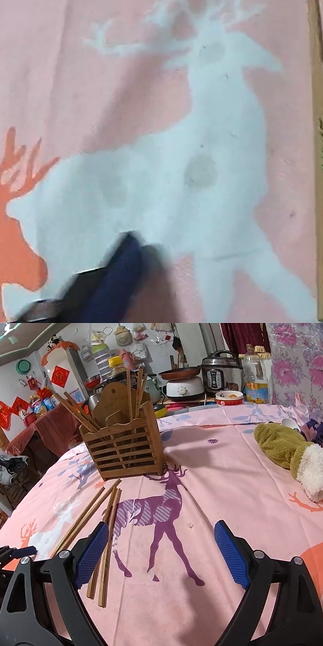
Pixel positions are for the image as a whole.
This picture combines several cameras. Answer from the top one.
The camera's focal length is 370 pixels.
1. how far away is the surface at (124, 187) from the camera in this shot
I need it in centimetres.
15 centimetres
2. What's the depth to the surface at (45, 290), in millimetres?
127 millimetres
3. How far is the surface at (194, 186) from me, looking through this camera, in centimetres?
14 centimetres
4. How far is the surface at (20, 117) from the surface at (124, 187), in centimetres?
7 centimetres
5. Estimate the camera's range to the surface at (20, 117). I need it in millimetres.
176 millimetres
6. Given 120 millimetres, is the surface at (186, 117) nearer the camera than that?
nope
